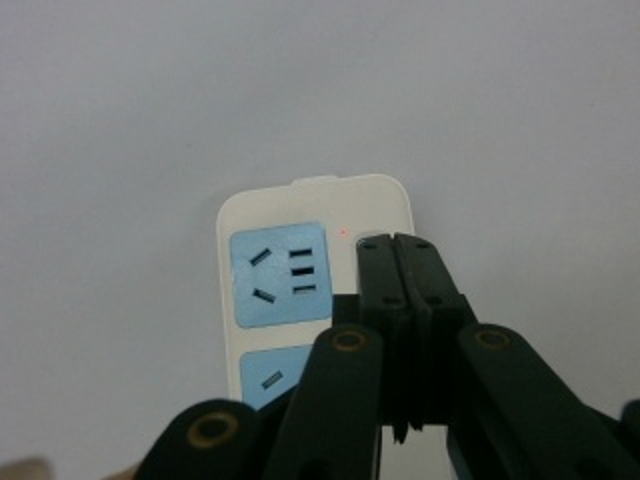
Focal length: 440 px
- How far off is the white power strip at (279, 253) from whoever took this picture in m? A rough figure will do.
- 0.16 m.
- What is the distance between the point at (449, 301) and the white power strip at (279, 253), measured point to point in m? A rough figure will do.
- 0.09 m.
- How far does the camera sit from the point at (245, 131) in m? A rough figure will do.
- 0.20 m.
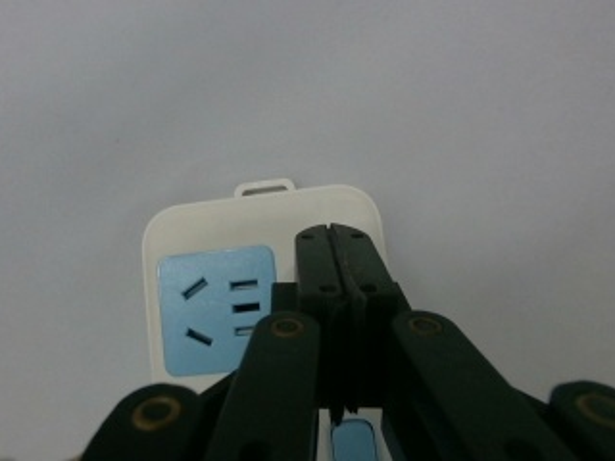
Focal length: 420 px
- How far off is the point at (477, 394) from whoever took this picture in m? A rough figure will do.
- 0.06 m.
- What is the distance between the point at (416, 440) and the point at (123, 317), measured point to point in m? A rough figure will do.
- 0.12 m.
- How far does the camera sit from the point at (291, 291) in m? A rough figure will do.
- 0.09 m.
